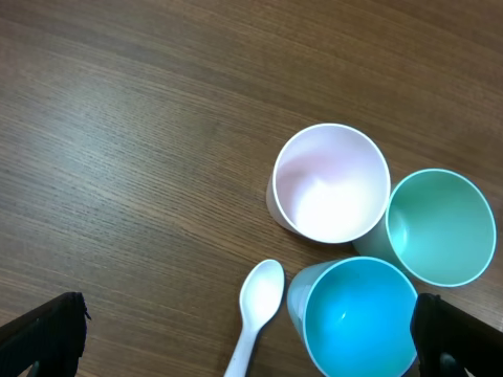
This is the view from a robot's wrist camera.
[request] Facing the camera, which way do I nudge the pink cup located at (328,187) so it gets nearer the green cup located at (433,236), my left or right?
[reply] left
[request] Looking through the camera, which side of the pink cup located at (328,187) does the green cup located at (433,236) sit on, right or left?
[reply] right
